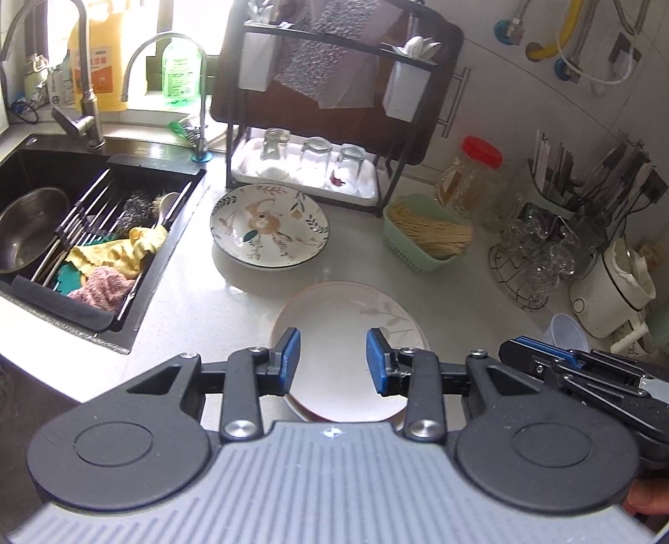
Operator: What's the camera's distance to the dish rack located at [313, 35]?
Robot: 34.3 cm
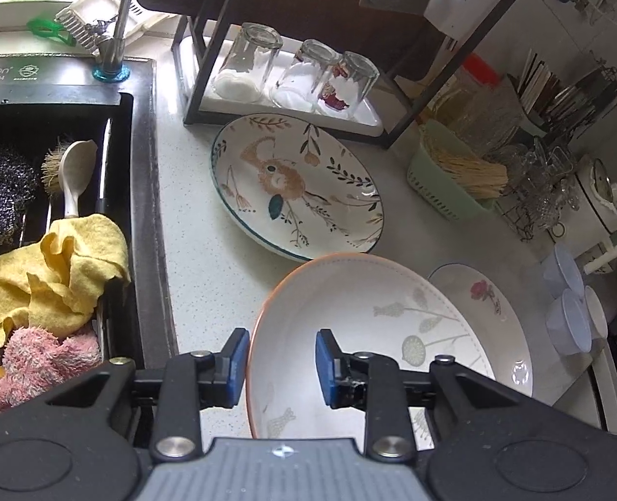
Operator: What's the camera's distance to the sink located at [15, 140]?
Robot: 29.1 cm
